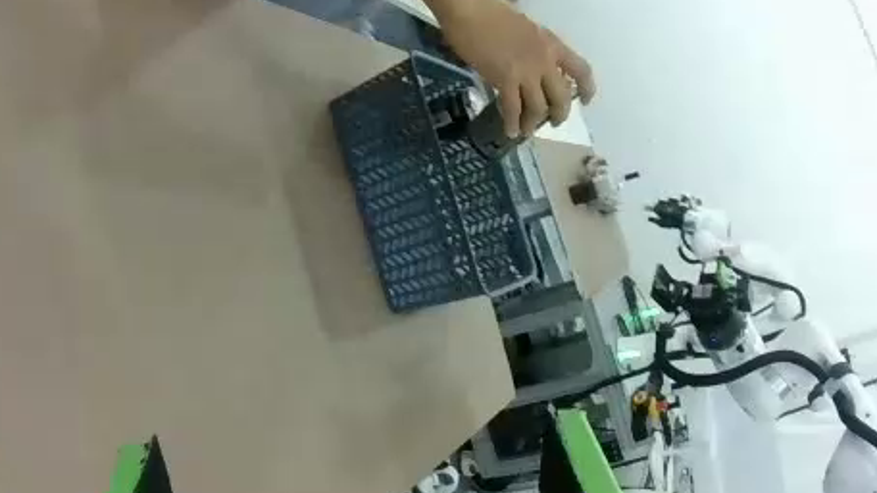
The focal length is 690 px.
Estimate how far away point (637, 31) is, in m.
3.760
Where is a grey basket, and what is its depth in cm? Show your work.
Location: (447, 237)
Endpoints: (394, 68), (466, 298)
Size in the image = √((466 - 394)² + (298 - 68)²) = 241 px
Actual size ≈ 27.7 cm
Distance from the camera = focal length · actual size / size in the image = 690 · 27.7 / 241 = 79.3 cm
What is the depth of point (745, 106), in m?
3.449
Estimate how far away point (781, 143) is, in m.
3.352
